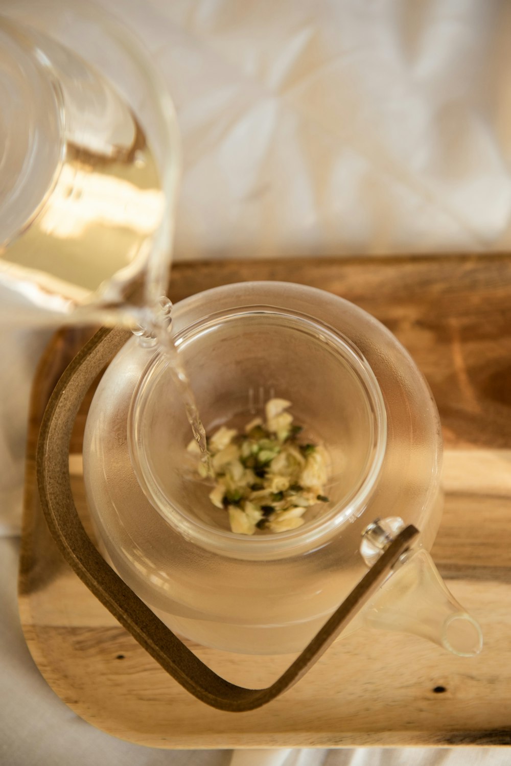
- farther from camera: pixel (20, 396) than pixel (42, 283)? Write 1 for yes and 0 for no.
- 1
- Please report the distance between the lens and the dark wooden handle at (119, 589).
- Around 33.3 cm.
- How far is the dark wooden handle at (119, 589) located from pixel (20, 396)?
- Around 18.7 cm.
